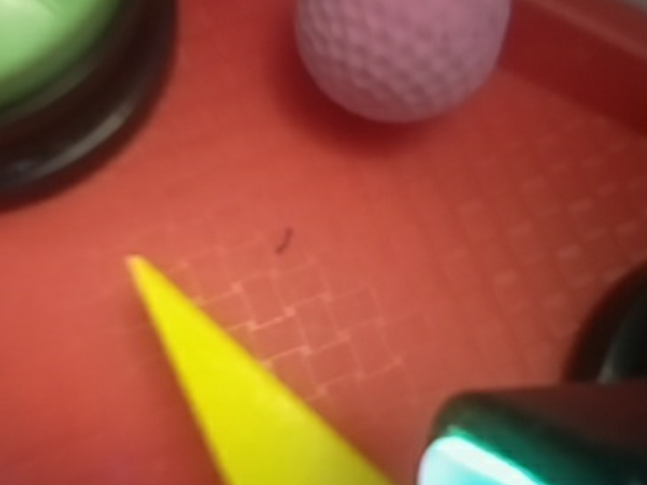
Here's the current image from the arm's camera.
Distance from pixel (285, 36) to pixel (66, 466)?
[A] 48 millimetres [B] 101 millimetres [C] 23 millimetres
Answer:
[B]
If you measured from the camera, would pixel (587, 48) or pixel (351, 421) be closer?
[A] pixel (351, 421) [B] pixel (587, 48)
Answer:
[A]
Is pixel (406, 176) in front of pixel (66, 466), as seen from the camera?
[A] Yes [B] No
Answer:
[B]
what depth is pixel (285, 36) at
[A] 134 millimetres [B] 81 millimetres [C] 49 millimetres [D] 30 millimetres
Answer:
[A]
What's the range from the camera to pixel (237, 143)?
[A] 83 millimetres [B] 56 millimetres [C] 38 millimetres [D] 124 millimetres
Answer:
[D]
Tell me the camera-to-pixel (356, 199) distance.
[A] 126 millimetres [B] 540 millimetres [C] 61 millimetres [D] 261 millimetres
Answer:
[A]
